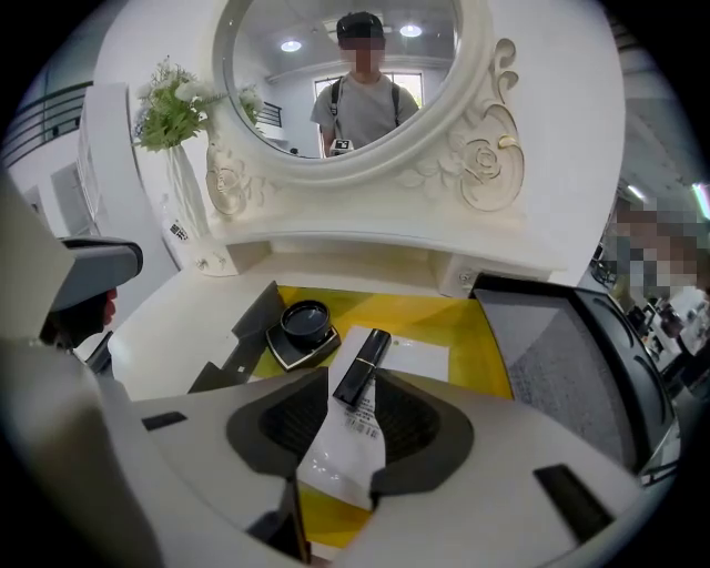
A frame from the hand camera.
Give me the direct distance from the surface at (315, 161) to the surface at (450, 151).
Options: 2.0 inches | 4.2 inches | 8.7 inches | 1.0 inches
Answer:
8.7 inches
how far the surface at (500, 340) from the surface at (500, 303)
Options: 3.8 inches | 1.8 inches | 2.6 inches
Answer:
1.8 inches
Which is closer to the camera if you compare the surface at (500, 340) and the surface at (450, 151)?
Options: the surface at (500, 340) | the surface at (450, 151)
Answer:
the surface at (500, 340)
